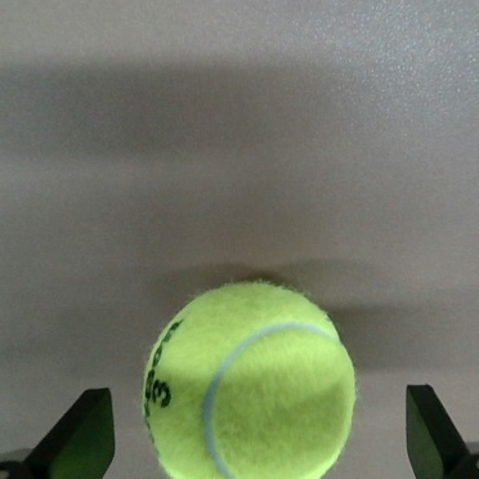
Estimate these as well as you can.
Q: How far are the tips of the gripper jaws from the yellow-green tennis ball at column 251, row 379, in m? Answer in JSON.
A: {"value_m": 0.029}
